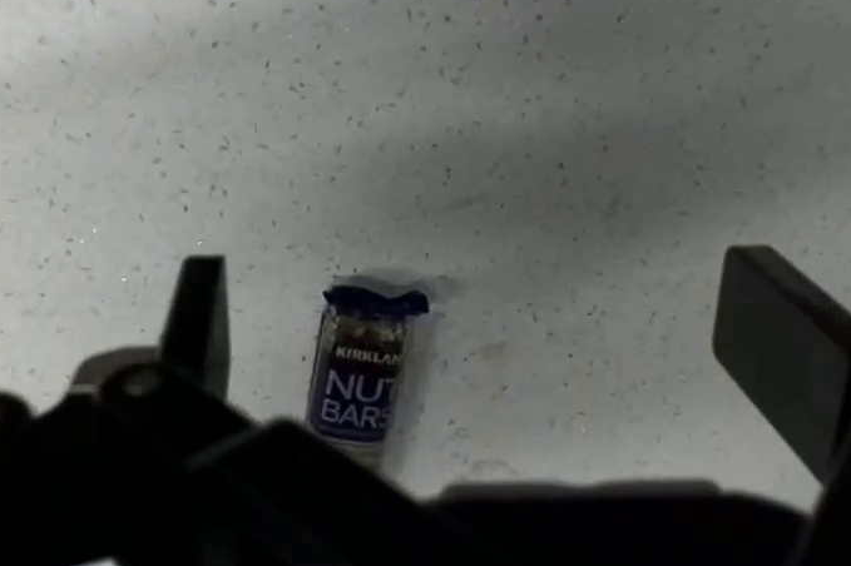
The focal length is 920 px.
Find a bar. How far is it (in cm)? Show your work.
Pixel: (359, 377)
Endpoints: (316, 349), (403, 377)
Apparent size = sqrt((403 - 316)^2 + (377 - 349)^2) = 91 px
True size ≈ 3.7 cm
Depth = focal length * true size / apparent size = 920 * 3.7 / 91 = 37.4 cm
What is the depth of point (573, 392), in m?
0.398
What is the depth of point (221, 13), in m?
0.329
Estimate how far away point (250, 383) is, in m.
0.386
